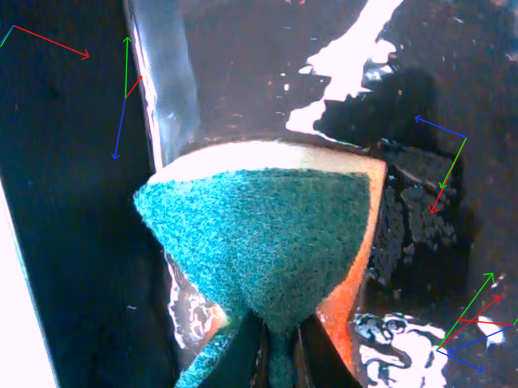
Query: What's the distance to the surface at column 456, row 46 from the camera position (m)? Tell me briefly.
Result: Roughly 0.079 m.
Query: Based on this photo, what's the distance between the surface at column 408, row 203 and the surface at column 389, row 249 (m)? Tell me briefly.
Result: My estimate is 0.014 m.
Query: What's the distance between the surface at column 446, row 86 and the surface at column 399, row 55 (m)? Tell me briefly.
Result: Looks like 0.014 m.
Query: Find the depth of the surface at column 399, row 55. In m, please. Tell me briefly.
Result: Its depth is about 0.083 m.
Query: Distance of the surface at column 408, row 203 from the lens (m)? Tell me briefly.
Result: It's roughly 0.089 m from the lens.
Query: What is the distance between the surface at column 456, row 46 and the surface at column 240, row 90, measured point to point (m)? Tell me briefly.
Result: Around 0.055 m, point to point.
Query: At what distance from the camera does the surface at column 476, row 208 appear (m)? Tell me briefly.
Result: That's 0.085 m.
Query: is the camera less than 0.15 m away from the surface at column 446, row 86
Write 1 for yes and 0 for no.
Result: 1
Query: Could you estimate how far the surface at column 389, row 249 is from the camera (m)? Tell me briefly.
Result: The surface at column 389, row 249 sits about 0.094 m away.
